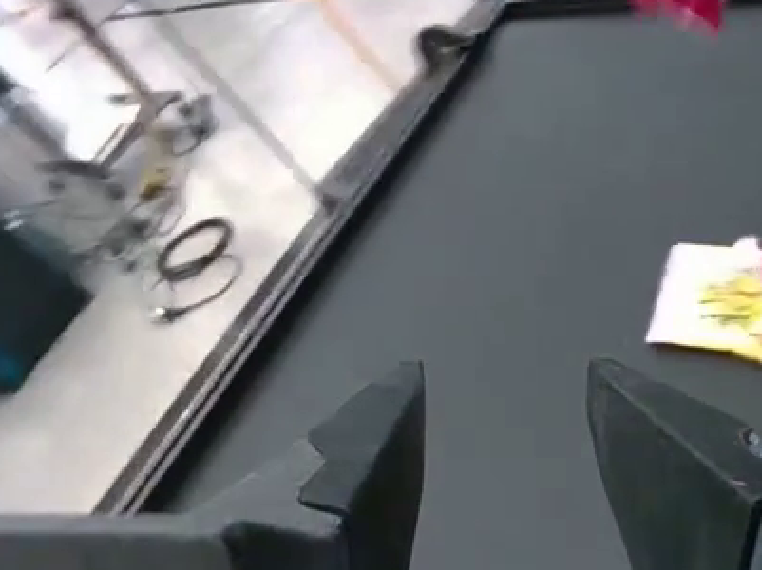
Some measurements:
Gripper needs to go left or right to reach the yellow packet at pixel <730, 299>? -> Right.
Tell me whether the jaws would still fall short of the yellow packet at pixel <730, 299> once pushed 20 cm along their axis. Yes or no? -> Yes.
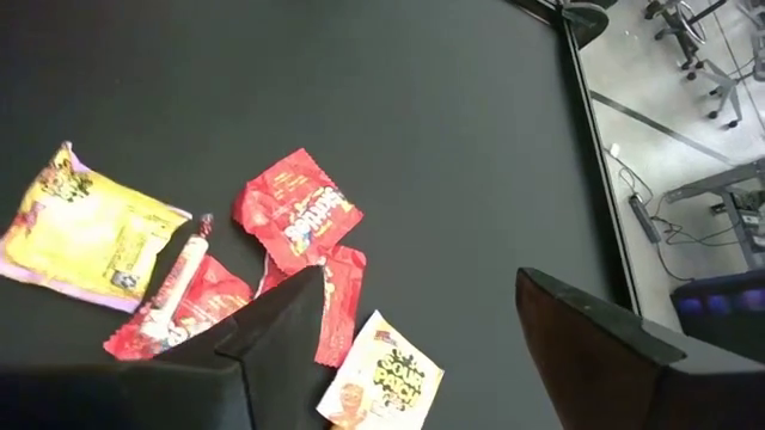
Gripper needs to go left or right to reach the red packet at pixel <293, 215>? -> Left.
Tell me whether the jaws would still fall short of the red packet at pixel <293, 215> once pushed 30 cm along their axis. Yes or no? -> No.
